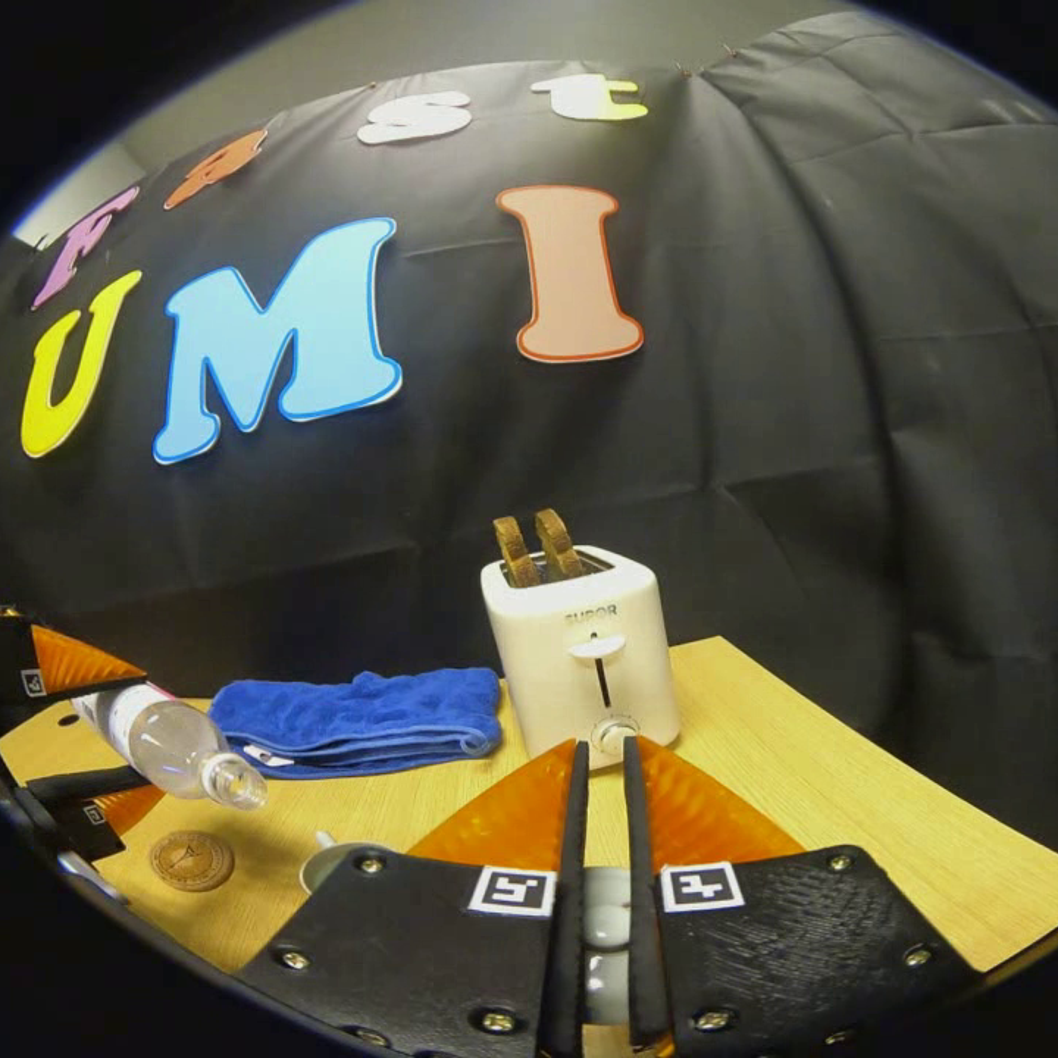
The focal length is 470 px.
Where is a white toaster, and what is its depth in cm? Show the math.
Pixel: (581, 641)
Edges: (504, 673), (666, 641)
Size in pixels = √((666 − 504)² + (673 − 641)²) = 165 px
Actual size ≈ 11.5 cm
Depth = focal length × actual size ÷ size in pixels = 470 × 11.5 ÷ 165 = 32.8 cm
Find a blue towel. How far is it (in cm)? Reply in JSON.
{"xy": [372, 725], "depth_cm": 36.0}
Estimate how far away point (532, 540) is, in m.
0.504
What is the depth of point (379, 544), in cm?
47.2
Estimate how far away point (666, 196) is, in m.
0.522
